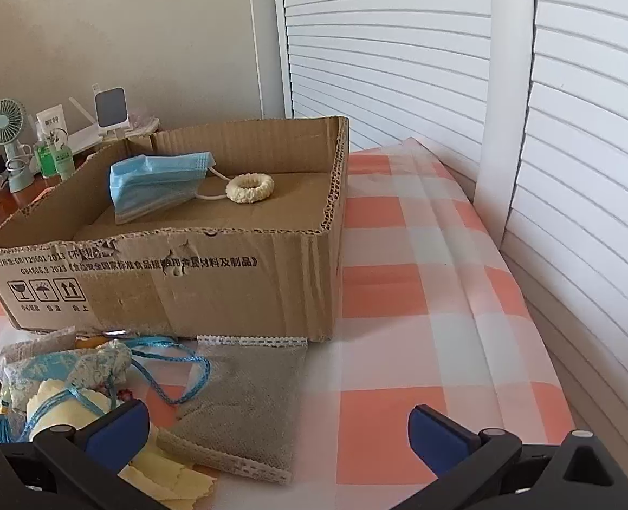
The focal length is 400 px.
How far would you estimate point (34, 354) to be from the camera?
202 mm

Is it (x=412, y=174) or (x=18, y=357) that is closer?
(x=18, y=357)

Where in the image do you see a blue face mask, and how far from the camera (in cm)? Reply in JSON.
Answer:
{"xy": [156, 185], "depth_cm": 34.3}

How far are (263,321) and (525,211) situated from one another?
0.871 feet

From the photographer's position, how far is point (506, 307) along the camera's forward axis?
0.253 m

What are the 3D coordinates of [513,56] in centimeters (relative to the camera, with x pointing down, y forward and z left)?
(-18.0, 29.4, -17.6)

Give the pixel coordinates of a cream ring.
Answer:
(249, 189)

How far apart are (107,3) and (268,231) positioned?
963mm

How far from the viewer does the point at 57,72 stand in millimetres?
791

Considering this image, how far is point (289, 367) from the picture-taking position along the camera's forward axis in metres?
0.219

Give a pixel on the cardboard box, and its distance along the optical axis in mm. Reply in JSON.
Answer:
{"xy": [186, 288], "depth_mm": 217}

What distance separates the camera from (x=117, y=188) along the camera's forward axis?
0.323 m

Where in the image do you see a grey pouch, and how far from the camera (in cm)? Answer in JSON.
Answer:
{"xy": [240, 418], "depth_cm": 18.2}

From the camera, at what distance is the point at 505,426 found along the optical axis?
179mm

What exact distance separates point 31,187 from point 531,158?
877mm

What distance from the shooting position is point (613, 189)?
24.0 cm

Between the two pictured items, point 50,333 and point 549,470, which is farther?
point 50,333

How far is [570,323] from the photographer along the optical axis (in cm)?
30.5

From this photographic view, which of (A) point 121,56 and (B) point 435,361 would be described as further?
(A) point 121,56

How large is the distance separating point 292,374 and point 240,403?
3.7 centimetres

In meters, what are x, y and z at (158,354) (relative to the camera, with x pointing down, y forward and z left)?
(0.062, 0.238, 0.099)
